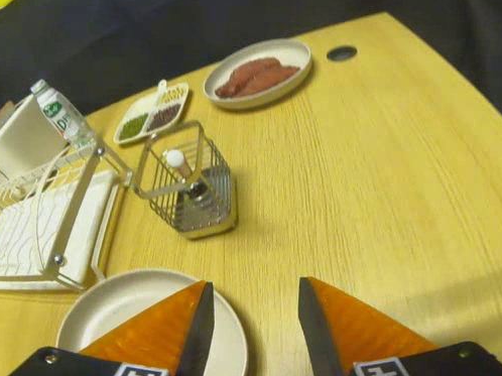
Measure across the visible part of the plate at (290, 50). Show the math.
Physical span ≈ 20.4 cm
Opposite edges: (205, 92), (310, 57)
Span in pixels = √((310 − 205)² + (92 − 57)²) = 111 px
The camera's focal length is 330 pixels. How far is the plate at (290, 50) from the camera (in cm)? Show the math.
Distance = focal length × physical span / span in pixels = 330 × 20.4 / 111 = 60.6 cm
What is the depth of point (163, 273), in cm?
30.0
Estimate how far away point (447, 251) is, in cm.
22.8
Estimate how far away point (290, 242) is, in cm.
30.5
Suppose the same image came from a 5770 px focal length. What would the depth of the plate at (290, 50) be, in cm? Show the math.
Distance = focal length × physical span / span in pixels = 5770 × 20.4 / 111 = 1060.4 cm
